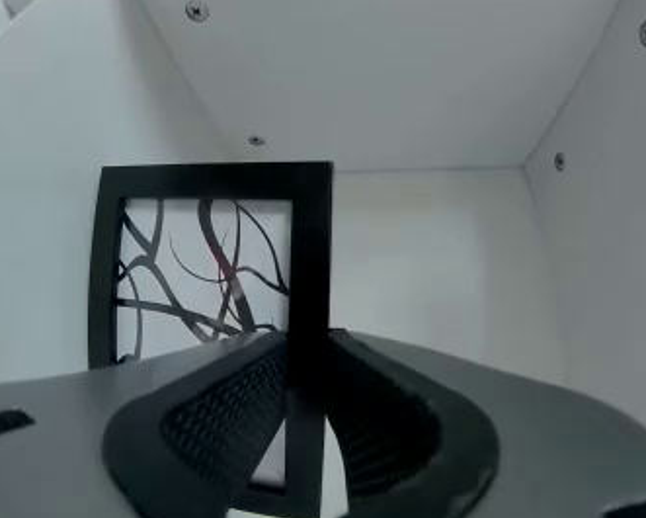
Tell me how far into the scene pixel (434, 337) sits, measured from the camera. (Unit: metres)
0.233 metres or so.
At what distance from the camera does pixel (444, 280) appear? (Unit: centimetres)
It's roughly 24.5 centimetres from the lens.
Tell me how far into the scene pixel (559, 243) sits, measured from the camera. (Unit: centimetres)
Close to 22.3 centimetres.
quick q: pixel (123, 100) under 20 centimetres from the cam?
Yes.
